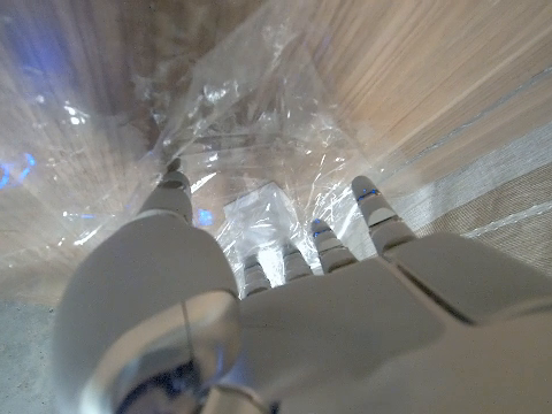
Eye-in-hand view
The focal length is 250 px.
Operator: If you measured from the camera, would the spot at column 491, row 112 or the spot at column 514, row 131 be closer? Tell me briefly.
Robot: Should be the spot at column 491, row 112.
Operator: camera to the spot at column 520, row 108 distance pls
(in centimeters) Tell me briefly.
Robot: 20.5 cm.
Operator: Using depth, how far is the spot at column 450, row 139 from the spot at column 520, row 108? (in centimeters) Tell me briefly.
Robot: I'd say 4.2 cm.
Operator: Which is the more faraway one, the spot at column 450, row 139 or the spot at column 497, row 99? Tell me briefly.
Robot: The spot at column 450, row 139 is the farther one.
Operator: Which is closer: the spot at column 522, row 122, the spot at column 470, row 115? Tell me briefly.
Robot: It looks like the spot at column 470, row 115 is nearer.
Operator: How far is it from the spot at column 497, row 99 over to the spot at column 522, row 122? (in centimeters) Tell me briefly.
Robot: About 8.5 cm apart.
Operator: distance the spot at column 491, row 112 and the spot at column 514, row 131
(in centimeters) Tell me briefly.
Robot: 8.9 cm or so.
